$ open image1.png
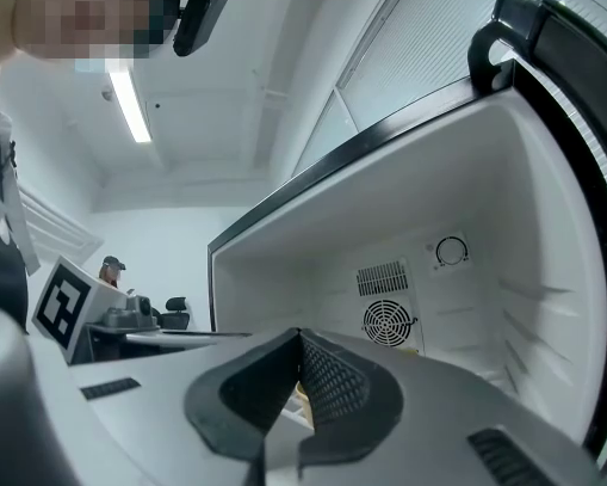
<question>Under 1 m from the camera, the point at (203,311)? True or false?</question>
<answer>false</answer>
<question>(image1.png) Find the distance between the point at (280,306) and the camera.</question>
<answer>0.34 m</answer>
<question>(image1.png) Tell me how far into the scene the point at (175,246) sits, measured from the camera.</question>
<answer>2.23 m</answer>
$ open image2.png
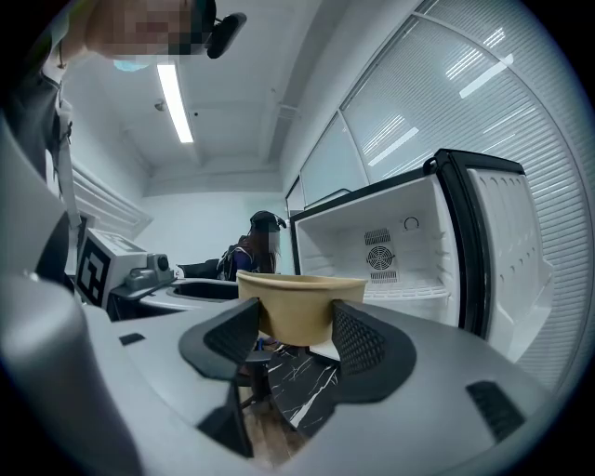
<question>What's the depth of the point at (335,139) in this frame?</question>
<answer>1.25 m</answer>
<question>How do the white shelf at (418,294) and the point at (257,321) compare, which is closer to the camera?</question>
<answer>the point at (257,321)</answer>
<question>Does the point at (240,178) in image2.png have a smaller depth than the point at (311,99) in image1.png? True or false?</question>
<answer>false</answer>
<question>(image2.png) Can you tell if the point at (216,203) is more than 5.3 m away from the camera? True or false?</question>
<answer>false</answer>
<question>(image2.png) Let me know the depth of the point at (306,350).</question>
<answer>0.37 m</answer>
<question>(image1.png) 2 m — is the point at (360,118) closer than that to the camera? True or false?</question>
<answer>true</answer>
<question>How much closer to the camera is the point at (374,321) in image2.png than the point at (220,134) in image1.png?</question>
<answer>2.26 m</answer>
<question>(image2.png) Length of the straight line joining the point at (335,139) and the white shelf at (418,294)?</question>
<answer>1.47 m</answer>
